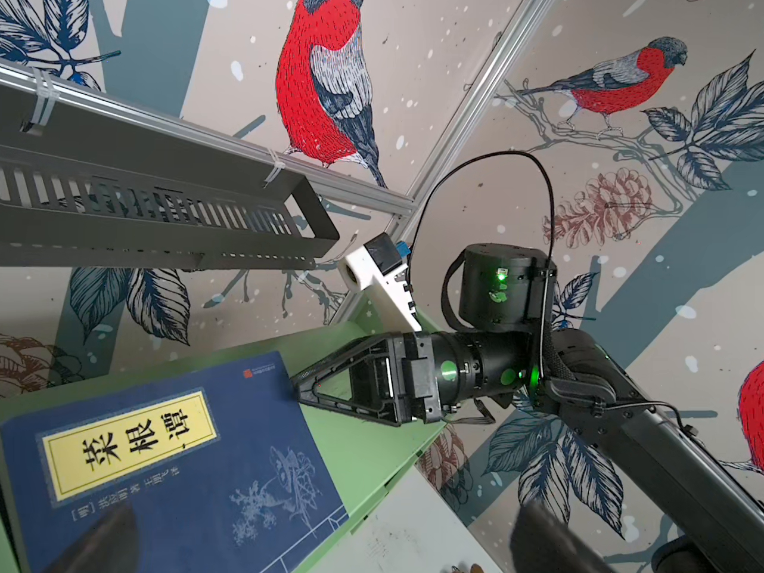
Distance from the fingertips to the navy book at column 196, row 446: 19.5 cm.
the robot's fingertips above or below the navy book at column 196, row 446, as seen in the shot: Below.
